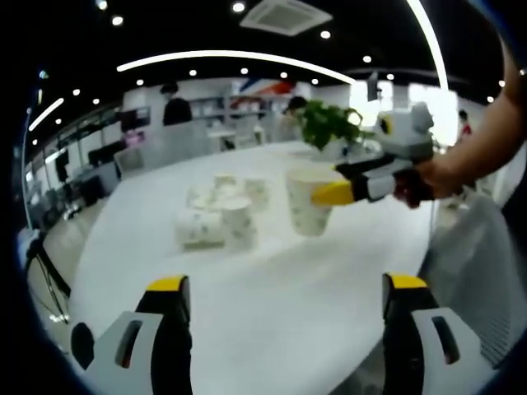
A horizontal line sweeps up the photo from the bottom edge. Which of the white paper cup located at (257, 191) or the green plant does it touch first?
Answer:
the white paper cup
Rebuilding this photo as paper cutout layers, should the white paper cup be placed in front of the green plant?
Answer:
yes
